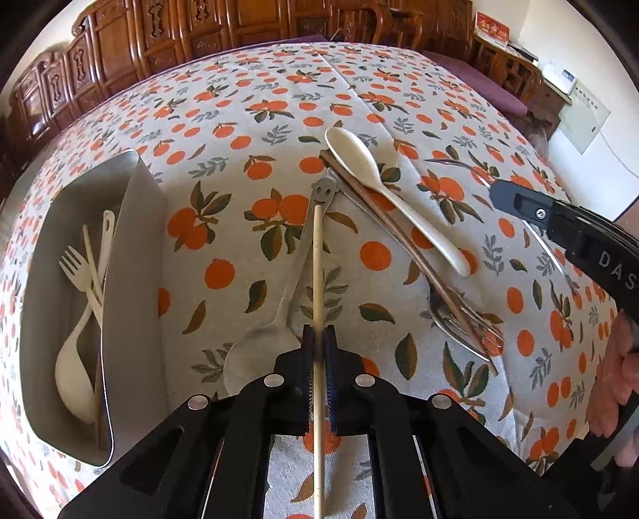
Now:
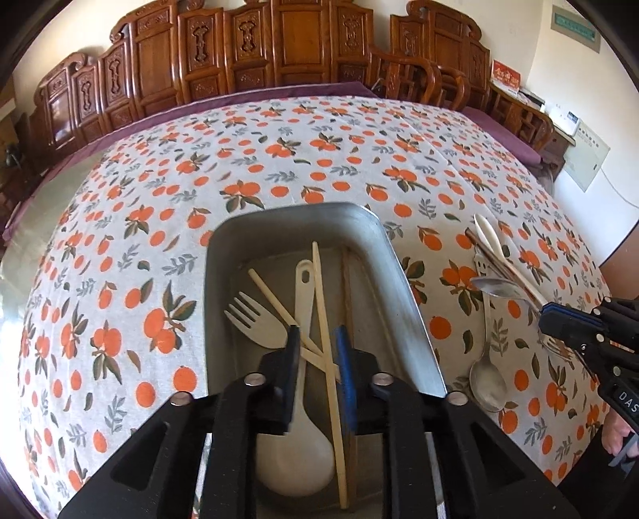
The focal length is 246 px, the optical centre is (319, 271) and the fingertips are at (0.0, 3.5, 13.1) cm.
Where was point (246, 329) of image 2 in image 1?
[72, 276]
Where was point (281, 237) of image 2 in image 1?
[102, 195]
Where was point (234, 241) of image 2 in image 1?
[78, 203]
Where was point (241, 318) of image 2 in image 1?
[69, 267]
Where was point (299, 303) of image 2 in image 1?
[102, 249]
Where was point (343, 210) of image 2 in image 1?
[125, 160]
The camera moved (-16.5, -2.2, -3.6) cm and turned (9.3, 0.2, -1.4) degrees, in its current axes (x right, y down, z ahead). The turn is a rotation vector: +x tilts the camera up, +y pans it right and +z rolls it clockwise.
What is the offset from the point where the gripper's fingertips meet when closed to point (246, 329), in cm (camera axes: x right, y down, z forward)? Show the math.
Same point in image 1: (72, 276)
Lens distortion: too large to triangulate
Depth ~ 16.4 cm
Right of the camera ~ -5.1 cm
Down from the camera ~ 4.0 cm
Offset = (right, down, depth) - fingertips = (-5.1, 4.0, 16.4) - (0.0, 3.5, 13.1) = (-5.1, 0.5, 3.3) cm
Between the fingers? no
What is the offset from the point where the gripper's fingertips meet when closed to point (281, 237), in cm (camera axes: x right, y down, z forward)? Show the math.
Same point in image 1: (102, 195)
Lens distortion: too large to triangulate
Depth ~ 19.3 cm
Right of the camera = (x - centre x) * depth / focal length = (281 - 319) * 19.3 / 246 = -3.0 cm
Down from the camera = (y - centre y) * depth / focal length = (237 - 271) * 19.3 / 246 = -2.7 cm
Offset = (right, down, depth) - fingertips = (-3.0, -2.7, 19.3) - (0.0, 3.5, 13.1) = (-3.0, -6.2, 6.2) cm
Between the fingers? no
